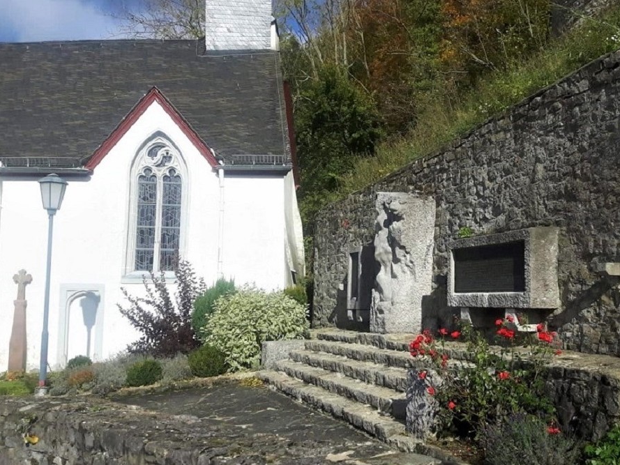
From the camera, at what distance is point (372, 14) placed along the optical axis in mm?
24915

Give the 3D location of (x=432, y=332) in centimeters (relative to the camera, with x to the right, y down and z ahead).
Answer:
(163, 133, 937)

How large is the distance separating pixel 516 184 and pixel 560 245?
112 centimetres

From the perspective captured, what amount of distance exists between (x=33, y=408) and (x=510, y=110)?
608 cm

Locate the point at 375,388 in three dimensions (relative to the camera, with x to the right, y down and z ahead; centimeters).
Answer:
(71, 170, 763)

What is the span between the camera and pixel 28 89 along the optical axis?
18.2m

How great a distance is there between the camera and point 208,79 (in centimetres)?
1863

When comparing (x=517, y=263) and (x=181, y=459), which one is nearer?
(x=181, y=459)

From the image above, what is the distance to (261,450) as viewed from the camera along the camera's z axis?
16.1ft

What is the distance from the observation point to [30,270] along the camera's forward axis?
15343 millimetres

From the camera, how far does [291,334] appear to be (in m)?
12.0

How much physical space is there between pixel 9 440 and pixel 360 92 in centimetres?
1758

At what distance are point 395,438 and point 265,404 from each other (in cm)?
309

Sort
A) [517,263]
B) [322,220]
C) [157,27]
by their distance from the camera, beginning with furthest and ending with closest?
[157,27], [322,220], [517,263]

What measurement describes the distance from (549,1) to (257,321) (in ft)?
31.7

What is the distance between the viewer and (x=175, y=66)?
1912 centimetres

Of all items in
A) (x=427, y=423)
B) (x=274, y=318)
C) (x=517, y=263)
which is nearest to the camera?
(x=427, y=423)

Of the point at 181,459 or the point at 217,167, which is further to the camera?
the point at 217,167

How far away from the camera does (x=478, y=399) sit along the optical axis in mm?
5416

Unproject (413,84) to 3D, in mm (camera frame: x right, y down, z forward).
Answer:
(2853, -4060, 19281)

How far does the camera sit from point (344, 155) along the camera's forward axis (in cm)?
2200

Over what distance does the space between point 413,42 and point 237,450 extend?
18.1 m
